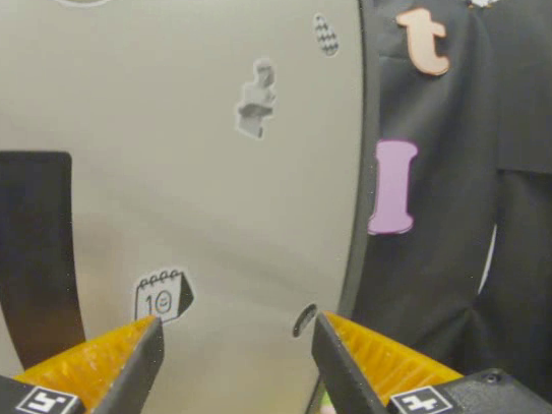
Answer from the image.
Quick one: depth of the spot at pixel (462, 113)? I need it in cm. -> Looks like 86.9 cm.
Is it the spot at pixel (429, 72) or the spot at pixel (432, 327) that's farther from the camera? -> That would be the spot at pixel (432, 327).
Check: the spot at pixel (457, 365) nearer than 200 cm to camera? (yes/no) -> Yes.
